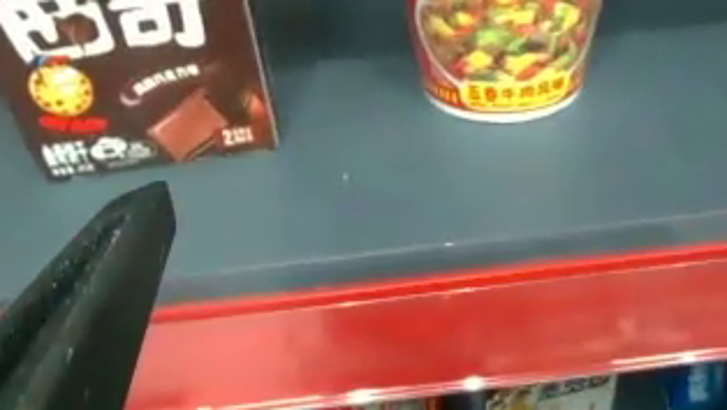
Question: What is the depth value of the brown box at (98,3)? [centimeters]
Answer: 22.2

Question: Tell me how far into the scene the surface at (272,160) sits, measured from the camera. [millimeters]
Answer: 256

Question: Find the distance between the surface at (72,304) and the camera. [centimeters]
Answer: 9.6

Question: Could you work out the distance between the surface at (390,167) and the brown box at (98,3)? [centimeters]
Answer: 9.8

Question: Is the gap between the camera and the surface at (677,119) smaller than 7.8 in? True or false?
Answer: False.

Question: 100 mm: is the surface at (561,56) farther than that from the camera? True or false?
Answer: True.

